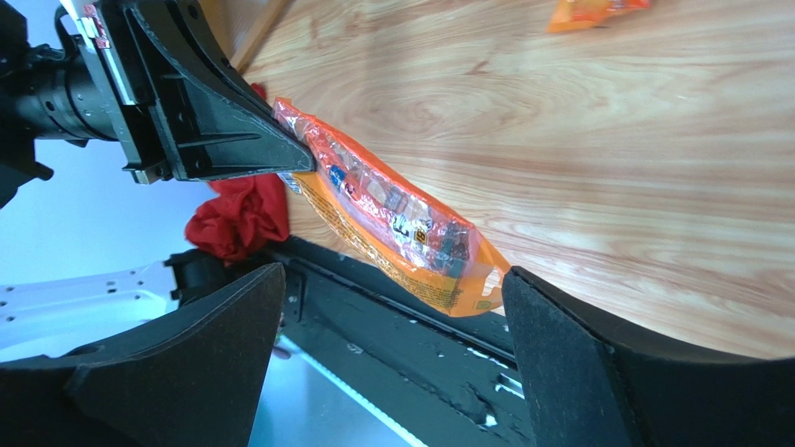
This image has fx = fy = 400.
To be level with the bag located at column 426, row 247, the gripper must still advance 3.1 cm.
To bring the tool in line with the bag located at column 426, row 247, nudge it right.
